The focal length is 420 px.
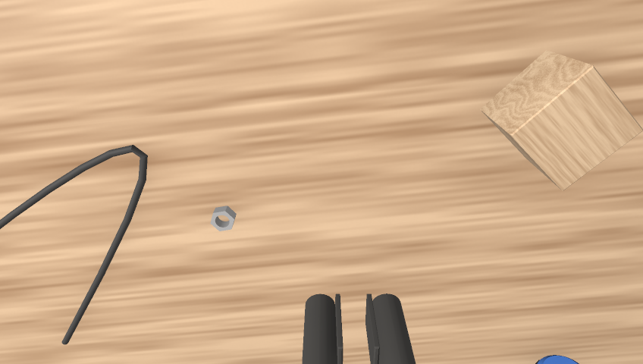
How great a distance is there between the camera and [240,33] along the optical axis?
154 mm

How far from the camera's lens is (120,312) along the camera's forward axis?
21.4 cm

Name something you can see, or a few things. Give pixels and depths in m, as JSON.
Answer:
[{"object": "nut", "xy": [222, 224], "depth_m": 0.188}, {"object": "cube", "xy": [562, 117], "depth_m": 0.136}]

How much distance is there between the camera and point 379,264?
20.0cm

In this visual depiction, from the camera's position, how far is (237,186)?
0.182m

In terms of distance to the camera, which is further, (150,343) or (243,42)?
(150,343)

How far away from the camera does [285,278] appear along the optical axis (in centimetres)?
20.4

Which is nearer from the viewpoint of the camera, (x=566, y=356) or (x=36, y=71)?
(x=36, y=71)

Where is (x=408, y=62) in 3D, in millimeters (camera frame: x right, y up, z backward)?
(33, 45, -159)

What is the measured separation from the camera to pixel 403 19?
152 millimetres

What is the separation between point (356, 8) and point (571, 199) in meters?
0.125

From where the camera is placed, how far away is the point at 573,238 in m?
0.193

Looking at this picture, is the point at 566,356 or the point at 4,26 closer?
the point at 4,26

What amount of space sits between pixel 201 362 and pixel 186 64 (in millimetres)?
161

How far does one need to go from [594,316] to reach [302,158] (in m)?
0.171

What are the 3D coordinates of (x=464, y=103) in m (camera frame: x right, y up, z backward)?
(0.057, 0.031, -0.166)

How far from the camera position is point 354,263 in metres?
0.200

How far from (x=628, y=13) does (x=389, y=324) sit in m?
0.140
